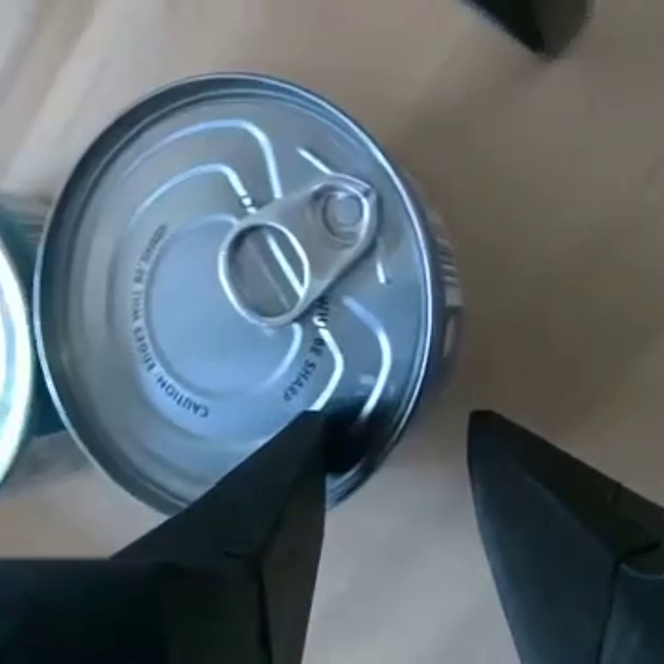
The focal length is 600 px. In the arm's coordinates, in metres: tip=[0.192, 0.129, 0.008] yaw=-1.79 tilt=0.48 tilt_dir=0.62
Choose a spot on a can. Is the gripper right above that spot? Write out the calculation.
Can: at (249, 286)
Where the gripper would land: (405, 441)
Gap right in the picture ≈ -0.023 m
Gap up in the picture ≈ 0.028 m
Picture right, in the arm's axes = (cos(yaw), sin(yaw)) = (cos(-1.79), sin(-1.79)) = (-0.217, -0.976)
Picture up, in the arm's axes = (-sin(yaw), cos(yaw)) = (0.976, -0.217)
Move = gap right × picture right + gap up × picture up = -0.023 × (-0.217, -0.976) + 0.028 × (0.976, -0.217) = (0.032, 0.016) m
New position = tip + move = (0.192, 0.129) + (0.032, 0.016) = (0.224, 0.145) m
Length of the move = √(0.032² + 0.016²) = 0.036 m
Lined up (within 0.02 m)? 0.036 ≥ 0.02, so no
